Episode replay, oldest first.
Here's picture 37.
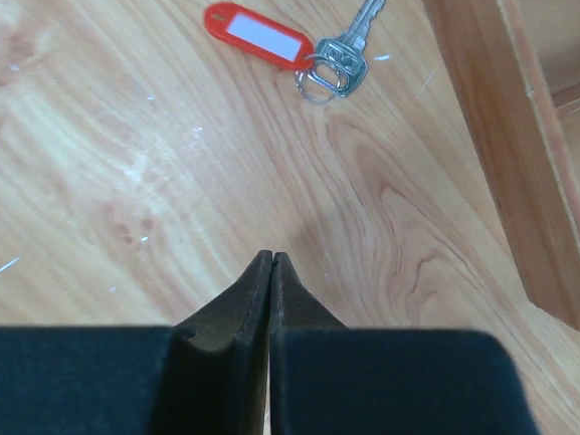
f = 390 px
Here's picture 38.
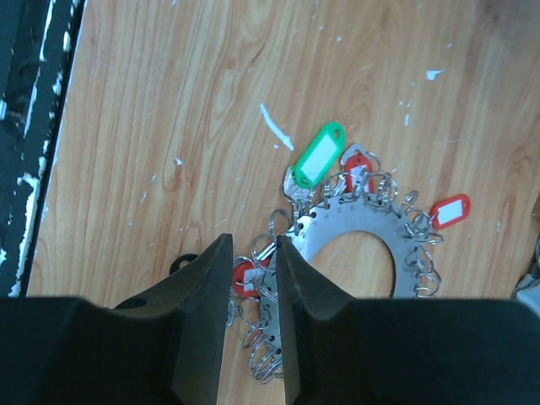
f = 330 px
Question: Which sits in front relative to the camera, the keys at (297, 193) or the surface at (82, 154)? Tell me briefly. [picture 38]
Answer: The surface at (82, 154) is nearer.

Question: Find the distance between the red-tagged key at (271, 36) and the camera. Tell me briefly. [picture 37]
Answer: That's 163 millimeters.

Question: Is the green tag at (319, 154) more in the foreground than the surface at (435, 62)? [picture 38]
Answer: Yes

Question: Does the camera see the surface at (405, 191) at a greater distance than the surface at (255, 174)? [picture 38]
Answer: Yes

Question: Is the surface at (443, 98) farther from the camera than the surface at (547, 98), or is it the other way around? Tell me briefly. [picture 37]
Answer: I'd go with the surface at (443, 98).

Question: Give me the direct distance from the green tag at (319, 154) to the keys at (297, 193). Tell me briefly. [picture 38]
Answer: Looks like 29 millimeters.

